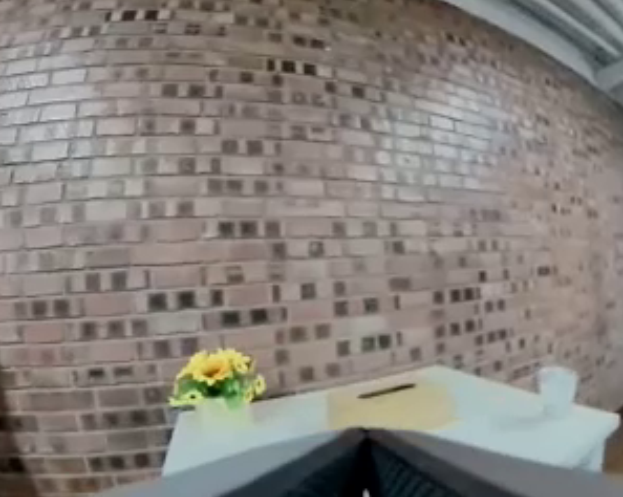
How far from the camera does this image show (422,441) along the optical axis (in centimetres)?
8.9

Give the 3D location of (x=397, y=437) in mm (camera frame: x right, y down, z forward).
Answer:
(28, 64, 93)

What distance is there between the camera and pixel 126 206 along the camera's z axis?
77.0 centimetres

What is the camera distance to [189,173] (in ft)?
2.71

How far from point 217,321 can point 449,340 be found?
2.444 feet

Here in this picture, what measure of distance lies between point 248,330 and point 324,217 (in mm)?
380

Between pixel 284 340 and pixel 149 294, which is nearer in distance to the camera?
pixel 149 294

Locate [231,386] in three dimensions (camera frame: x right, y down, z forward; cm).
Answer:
(-16.5, 27.6, 59.6)

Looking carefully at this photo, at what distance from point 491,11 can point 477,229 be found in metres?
1.25

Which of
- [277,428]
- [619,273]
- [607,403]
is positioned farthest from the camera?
[619,273]

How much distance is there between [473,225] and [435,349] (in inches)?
18.61

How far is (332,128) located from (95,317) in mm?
843

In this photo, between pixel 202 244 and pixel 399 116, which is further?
pixel 399 116

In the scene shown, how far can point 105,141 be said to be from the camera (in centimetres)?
77.2

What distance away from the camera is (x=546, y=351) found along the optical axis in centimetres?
111.0

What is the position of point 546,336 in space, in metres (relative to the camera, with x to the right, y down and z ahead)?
(1.015, 0.373, 1.118)

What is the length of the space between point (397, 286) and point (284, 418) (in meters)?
0.52

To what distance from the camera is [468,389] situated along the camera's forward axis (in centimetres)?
68.8

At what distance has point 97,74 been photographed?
78.1 cm

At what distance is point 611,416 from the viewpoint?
1.265 feet

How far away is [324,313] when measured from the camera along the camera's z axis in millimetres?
873

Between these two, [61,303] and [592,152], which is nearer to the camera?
[61,303]

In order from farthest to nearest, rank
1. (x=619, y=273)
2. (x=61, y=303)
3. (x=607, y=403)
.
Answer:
(x=619, y=273) > (x=607, y=403) > (x=61, y=303)
